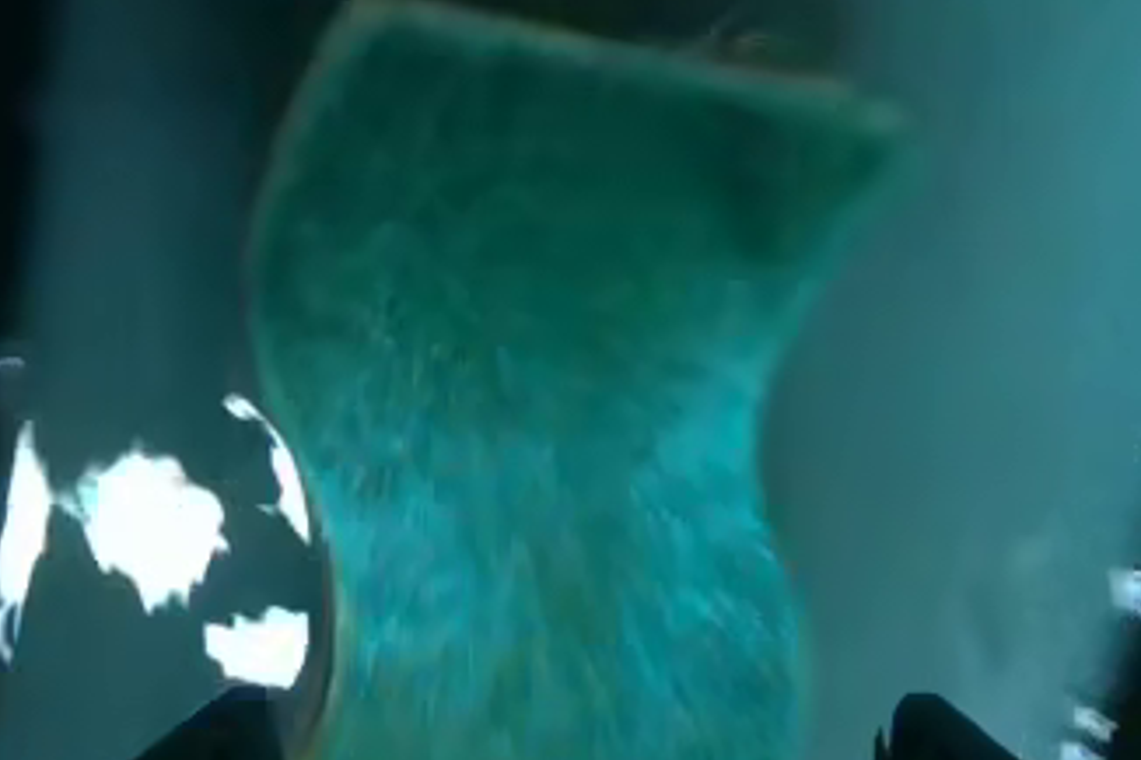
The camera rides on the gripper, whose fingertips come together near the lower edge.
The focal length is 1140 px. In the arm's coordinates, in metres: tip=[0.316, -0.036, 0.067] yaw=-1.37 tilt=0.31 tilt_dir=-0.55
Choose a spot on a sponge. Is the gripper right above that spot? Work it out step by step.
Sponge: pixel (544, 492)
Going straight down, the gripper lands at: (498, 549)
Error right in the picture: about 0.006 m
Error up in the picture: about 0.007 m
Picture right, in the arm's axes = (cos(yaw), sin(yaw)) = (cos(-1.37), sin(-1.37)) = (0.199, -0.980)
Picture up, in the arm's axes = (-sin(yaw), cos(yaw)) = (0.980, 0.199)
Move = error right * picture right + error up * picture up = 0.006 * (0.199, -0.980) + 0.007 * (0.980, 0.199) = (0.008, -0.004) m
New position = tip + move = (0.316, -0.036) + (0.008, -0.004) = (0.324, -0.040) m
Distance to move = sqrt(0.008^2 + (-0.004)^2) = 0.009 m
Lined up (within 0.02 m)? 0.009 < 0.02, so yes
